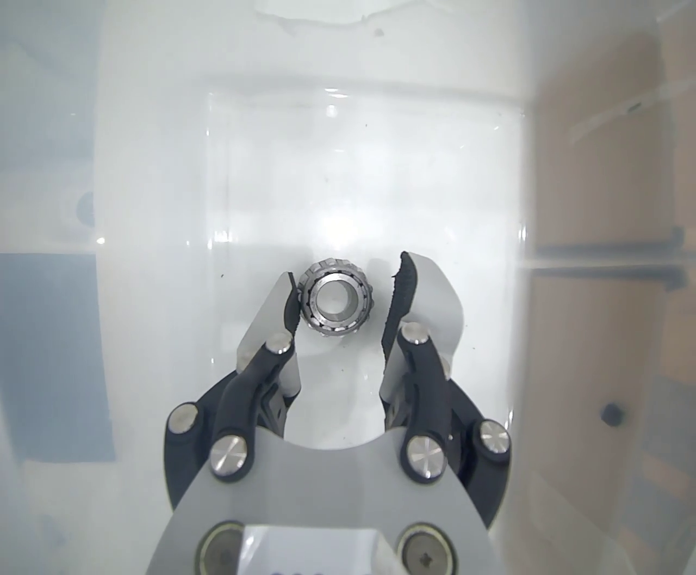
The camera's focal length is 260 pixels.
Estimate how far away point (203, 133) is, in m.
0.12
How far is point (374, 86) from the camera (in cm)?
12.8
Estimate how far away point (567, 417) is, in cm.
11.8
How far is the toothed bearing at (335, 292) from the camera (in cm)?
12.0
